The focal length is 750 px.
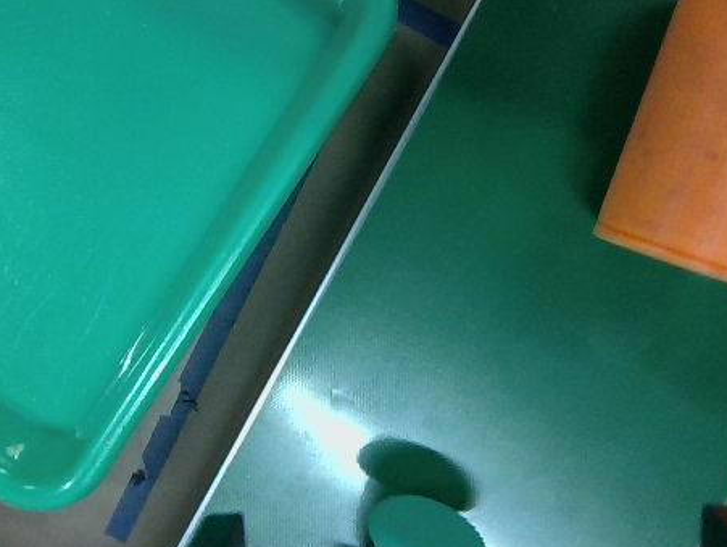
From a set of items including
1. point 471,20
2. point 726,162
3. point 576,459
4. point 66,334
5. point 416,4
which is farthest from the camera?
point 66,334

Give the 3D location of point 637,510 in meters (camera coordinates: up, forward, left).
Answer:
(-0.079, 0.246, -0.092)

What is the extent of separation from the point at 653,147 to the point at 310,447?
14.2 centimetres

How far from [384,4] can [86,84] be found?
121mm

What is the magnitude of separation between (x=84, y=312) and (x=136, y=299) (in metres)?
0.021

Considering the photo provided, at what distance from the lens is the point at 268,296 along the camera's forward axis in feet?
1.018

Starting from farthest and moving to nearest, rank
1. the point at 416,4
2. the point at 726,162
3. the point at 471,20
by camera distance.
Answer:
the point at 416,4, the point at 471,20, the point at 726,162

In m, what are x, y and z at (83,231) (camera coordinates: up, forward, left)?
(0.017, 0.306, 0.111)

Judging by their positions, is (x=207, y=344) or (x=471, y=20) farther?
(x=207, y=344)

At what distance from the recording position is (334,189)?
0.301 m

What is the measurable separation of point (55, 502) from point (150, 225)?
113mm

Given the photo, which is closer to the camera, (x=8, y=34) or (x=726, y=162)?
(x=726, y=162)

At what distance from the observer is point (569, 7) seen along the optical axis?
22.0 cm

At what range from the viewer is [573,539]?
24.9 centimetres

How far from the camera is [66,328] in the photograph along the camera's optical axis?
1.026 ft

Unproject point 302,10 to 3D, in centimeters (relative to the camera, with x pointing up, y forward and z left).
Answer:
(10.1, 28.7, 2.4)

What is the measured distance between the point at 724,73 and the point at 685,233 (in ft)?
0.141

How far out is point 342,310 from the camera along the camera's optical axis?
23.9 centimetres

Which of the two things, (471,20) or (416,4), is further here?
(416,4)

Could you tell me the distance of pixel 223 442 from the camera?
12.68 inches

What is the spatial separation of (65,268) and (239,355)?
3.04 inches

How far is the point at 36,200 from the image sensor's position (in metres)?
0.304

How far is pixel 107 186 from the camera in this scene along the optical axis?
0.992 feet
